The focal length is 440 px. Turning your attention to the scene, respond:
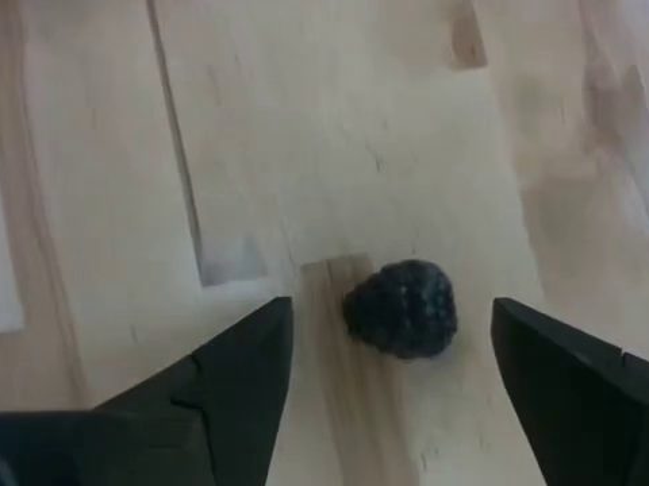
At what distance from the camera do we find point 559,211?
116mm

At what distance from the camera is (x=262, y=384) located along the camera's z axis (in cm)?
8.1

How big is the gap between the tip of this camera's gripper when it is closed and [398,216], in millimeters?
27

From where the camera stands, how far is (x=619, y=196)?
0.381 ft

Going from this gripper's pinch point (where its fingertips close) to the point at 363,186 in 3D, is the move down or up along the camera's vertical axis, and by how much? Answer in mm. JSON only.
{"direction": "up", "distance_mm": 33}

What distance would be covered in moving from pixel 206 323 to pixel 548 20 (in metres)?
0.13

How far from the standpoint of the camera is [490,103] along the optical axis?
118mm

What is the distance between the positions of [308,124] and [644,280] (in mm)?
102

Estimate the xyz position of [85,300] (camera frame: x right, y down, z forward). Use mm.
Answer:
(-59, 14, 114)

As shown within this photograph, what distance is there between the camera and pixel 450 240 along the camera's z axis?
0.12m

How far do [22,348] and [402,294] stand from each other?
94mm

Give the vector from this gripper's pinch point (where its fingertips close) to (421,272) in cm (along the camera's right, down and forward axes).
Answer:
(0.4, -1.1, 0.2)

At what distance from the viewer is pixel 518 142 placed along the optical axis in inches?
4.62

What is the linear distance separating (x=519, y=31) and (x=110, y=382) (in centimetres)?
14.4

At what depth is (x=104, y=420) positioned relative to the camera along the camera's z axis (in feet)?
0.13

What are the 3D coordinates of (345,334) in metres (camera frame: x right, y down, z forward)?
(0.006, 0.023, 0.114)

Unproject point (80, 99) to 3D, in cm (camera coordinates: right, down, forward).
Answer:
(-6.3, -3.7, 11.8)

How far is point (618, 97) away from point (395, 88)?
0.213 ft

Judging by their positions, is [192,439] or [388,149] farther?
[388,149]

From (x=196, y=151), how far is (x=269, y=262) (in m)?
0.04

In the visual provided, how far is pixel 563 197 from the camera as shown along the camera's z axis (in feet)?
0.38

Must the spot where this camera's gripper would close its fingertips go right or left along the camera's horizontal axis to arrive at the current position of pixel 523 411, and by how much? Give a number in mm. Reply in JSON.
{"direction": "right", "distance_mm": 21}

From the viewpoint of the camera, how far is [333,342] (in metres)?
0.11

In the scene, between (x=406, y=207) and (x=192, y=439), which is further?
(x=406, y=207)

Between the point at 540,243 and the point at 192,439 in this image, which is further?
the point at 540,243
